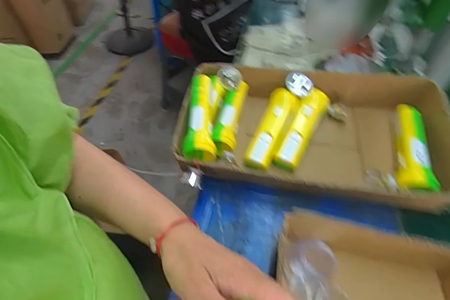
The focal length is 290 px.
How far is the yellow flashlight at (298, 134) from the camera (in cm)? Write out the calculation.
Opposite edges: (321, 90), (282, 167)
Real size ≈ 15.6 cm
Size in the image = √((321 − 282)² + (167 − 90)²) = 86 px
Depth = focal length × real size ÷ size in the image = 290 × 15.6 ÷ 86 = 52.6 cm
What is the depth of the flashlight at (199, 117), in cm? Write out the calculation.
Opposite edges: (199, 74), (199, 161)
Real size ≈ 14.9 cm
Size in the image = 161 − 74 = 87 px
Depth = focal length × real size ÷ size in the image = 290 × 14.9 ÷ 87 = 49.7 cm
